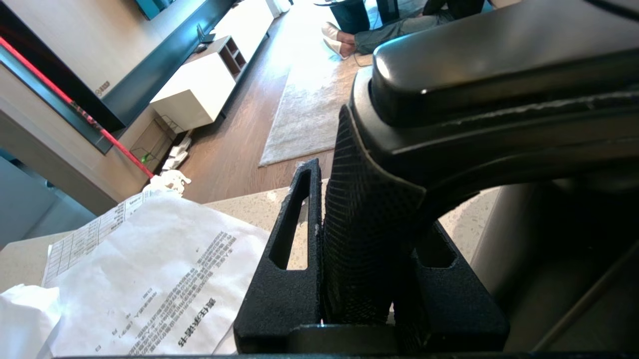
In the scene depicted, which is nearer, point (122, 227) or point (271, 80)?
point (122, 227)

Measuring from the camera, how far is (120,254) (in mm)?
423

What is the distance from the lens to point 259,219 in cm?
37.3

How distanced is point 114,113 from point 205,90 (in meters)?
0.655

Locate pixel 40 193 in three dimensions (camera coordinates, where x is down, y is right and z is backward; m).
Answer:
(0.094, -2.459, -2.811)

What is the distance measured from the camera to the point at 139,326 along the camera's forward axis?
32.5 cm

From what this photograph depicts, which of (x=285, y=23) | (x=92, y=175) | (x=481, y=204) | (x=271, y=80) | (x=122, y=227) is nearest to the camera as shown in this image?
(x=481, y=204)

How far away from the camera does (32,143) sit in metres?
1.724

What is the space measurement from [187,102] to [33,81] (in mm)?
883

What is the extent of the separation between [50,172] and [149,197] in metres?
1.874

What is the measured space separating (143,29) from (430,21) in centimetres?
219.1

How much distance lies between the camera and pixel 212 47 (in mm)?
2866

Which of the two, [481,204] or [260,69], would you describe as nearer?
[481,204]

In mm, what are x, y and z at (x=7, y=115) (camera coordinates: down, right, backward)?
(-337, -1572, -1610)

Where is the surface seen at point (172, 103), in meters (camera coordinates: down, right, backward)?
(-0.609, -1.120, -2.451)

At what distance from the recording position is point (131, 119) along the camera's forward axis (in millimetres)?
2305

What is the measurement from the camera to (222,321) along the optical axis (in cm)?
29.0

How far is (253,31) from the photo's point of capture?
3412mm

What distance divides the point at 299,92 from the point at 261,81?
2.254 feet

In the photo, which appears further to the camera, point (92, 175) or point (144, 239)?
point (92, 175)

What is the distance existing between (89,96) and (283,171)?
1.335 m

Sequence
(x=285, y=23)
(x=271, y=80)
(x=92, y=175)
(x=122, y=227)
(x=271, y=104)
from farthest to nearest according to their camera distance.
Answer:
(x=285, y=23)
(x=271, y=80)
(x=271, y=104)
(x=92, y=175)
(x=122, y=227)

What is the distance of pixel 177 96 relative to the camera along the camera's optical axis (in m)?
2.393
